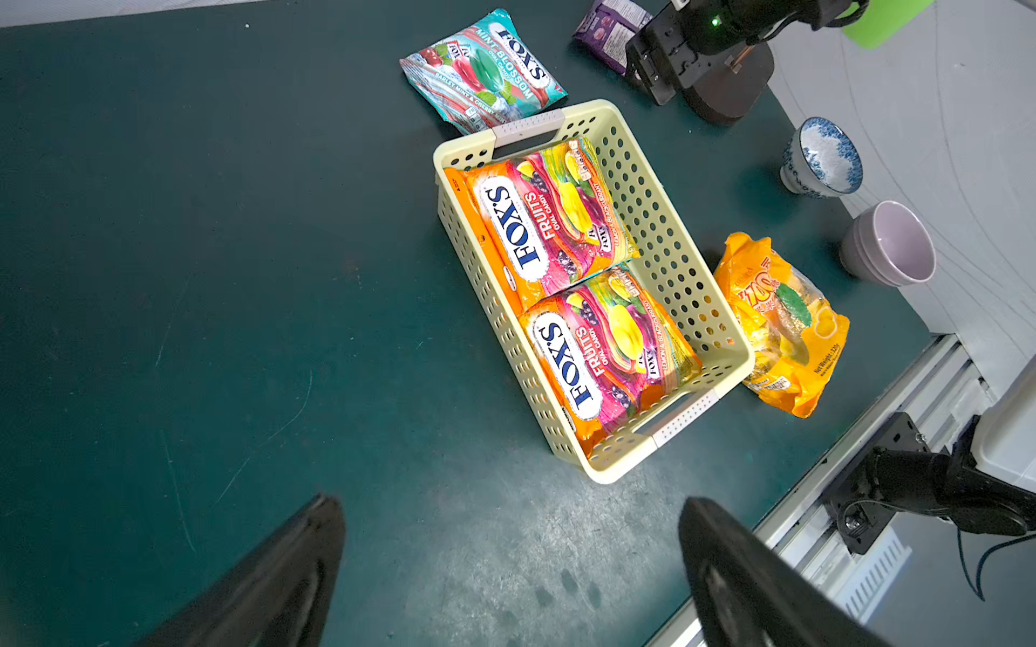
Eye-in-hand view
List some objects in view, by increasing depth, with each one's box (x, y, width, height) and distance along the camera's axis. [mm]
orange fruit candy bag: [519, 265, 182, 192]; 340 mm
orange fruit candy bag: [445, 137, 194, 177]; 344 mm
cream plastic basket: [433, 100, 321, 384]; 386 mm
yellow snack bag: [714, 232, 135, 186]; 408 mm
teal candy bag: [400, 9, 167, 125]; 415 mm
pink cup: [840, 201, 97, 86]; 514 mm
blue white bowl: [780, 117, 83, 81]; 530 mm

